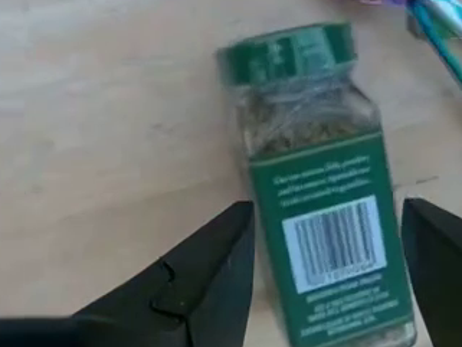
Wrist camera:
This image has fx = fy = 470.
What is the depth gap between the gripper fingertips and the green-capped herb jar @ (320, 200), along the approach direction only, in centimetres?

2.5 centimetres

